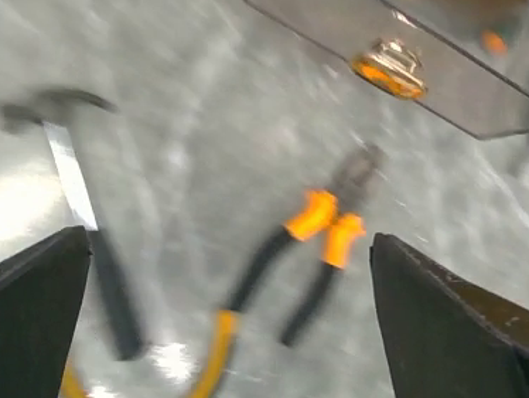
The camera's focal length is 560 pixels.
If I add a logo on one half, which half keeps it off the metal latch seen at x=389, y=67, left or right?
left
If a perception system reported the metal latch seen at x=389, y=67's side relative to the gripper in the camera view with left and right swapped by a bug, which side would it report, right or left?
left
